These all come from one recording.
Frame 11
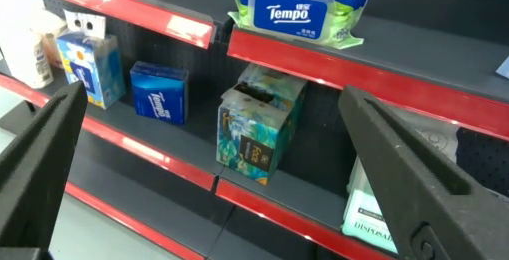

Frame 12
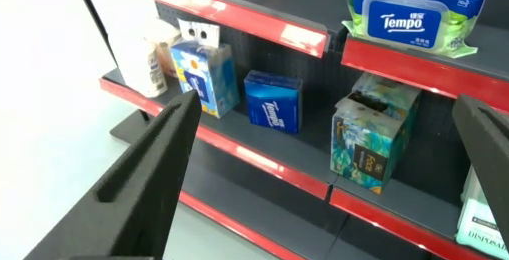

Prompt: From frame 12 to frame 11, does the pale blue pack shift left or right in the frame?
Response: Left.

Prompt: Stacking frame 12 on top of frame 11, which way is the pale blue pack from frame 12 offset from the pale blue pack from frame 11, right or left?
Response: Right.

